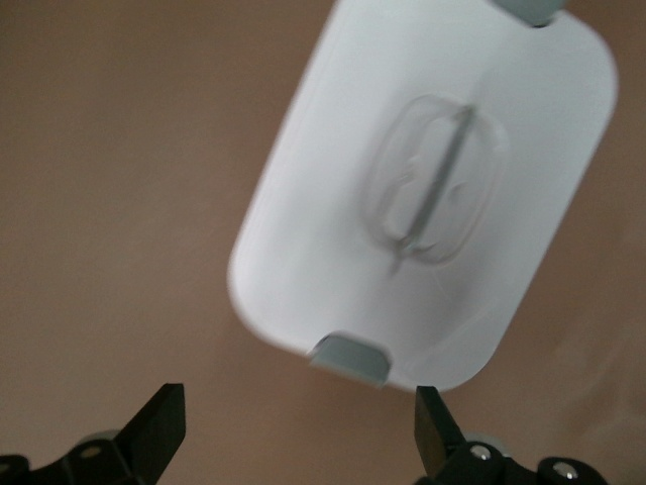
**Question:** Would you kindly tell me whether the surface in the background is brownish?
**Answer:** Yes, the background surface is brownish.

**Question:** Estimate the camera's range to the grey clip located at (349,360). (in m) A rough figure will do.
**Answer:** 0.30 m

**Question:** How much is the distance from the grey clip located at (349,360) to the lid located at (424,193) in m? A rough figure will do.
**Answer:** 0.14 m

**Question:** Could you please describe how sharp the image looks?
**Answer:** Somewhat blurry

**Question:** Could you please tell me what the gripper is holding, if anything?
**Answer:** The gripper isn't holding anything.

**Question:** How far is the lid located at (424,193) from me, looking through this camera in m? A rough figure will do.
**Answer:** 0.31 m

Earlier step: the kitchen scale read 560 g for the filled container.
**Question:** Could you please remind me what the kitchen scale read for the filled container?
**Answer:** The kitchen scale read 560 g for the filled container.

